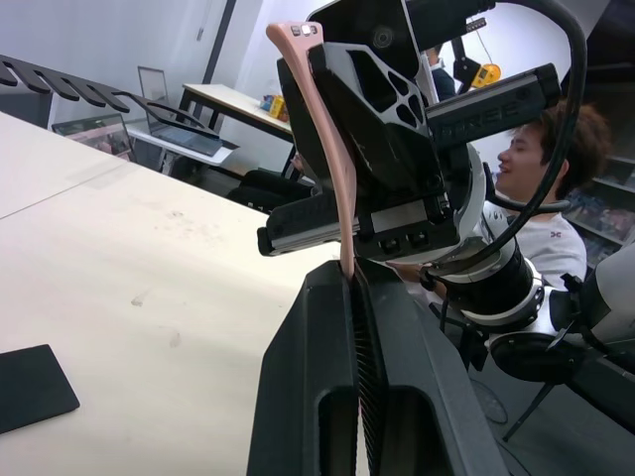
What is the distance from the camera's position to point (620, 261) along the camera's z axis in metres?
0.275

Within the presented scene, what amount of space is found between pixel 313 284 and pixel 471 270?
0.228m

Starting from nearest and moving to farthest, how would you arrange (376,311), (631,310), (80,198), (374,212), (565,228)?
(376,311)
(374,212)
(631,310)
(80,198)
(565,228)

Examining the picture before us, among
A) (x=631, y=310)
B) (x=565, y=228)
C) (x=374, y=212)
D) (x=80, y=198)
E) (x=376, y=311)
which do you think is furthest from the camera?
(x=565, y=228)

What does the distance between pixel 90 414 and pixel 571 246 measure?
102.9 cm

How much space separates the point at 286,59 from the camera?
0.260 ft

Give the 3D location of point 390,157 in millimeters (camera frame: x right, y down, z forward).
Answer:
(19, -21, 102)

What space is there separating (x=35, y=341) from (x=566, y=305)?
411 mm

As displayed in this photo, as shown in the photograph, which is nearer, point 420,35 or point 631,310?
point 420,35

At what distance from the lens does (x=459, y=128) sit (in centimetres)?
14.1

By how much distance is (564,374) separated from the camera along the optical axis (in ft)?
1.013

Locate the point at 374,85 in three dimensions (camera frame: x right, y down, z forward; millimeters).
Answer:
(15, -37, 97)

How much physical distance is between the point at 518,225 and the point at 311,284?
0.556ft

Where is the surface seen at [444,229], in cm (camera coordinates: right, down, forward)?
(4.5, -0.2, 13.6)

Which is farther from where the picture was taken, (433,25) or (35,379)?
(35,379)

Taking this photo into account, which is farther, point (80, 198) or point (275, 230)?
point (80, 198)

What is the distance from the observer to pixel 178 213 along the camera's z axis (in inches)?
23.42

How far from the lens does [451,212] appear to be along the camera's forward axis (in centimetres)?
13.5

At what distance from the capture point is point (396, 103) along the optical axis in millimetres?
98

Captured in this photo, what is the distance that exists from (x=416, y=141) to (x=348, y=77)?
0.106 feet

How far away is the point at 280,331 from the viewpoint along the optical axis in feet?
0.234

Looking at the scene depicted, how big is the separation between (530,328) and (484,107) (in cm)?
24.3

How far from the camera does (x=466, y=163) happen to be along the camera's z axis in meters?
0.151
